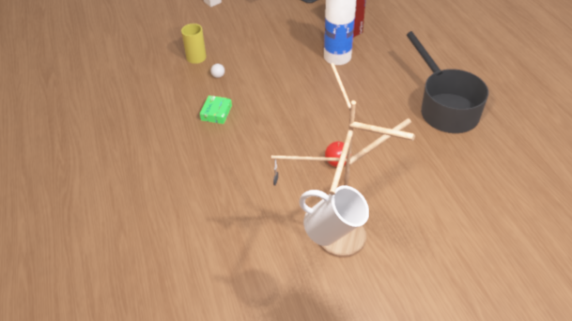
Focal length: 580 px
Give the depth of the surface at (404,231) relative to the camera.
Answer: 1.41 metres from the camera.
Determine whether the mug at (327,218) or the surface at (457,22) is closer to the camera.
Answer: Looks like the mug at (327,218).
i need the depth for the pot at (452,95)
Answer: I'd estimate 1.72 metres.
